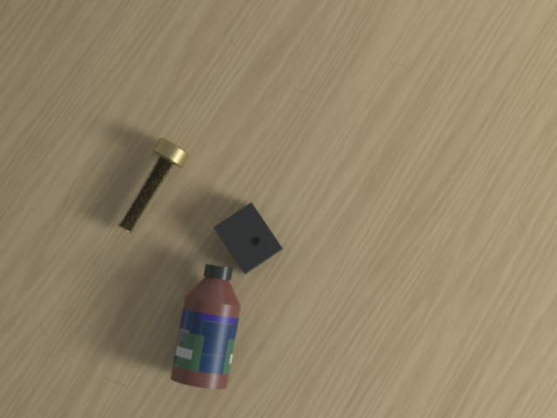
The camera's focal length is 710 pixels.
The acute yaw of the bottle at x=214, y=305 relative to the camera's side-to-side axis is 80°.
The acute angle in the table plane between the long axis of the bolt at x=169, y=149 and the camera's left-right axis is 60°.
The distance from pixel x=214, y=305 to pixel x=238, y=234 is 0.08 metres.
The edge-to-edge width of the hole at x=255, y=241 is 0.01 metres.
